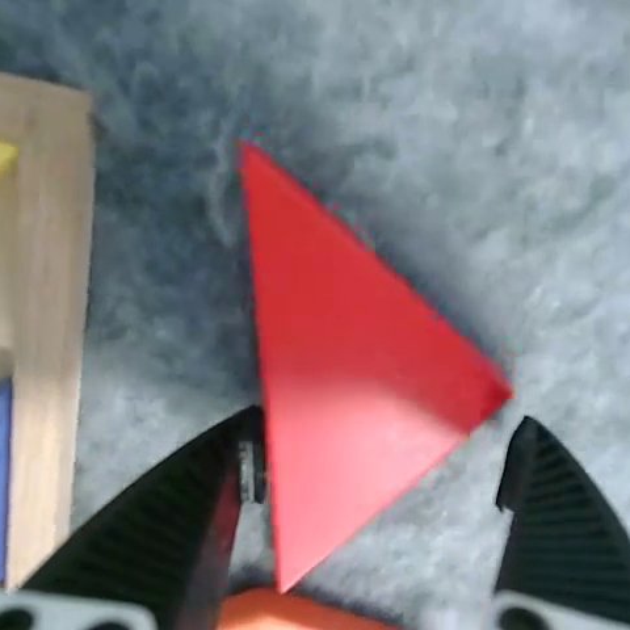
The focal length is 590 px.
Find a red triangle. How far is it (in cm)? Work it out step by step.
Pixel: (351, 381)
Endpoints: (260, 367), (475, 347)
Apparent size = √((475 - 260)² + (367 - 347)²) = 216 px
Real size ≈ 3.9 cm
Distance from the camera = focal length · real size / apparent size = 590 · 3.9 / 216 = 10.7 cm
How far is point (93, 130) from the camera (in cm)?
10.5
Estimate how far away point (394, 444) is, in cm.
11.0
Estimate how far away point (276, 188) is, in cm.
9.9
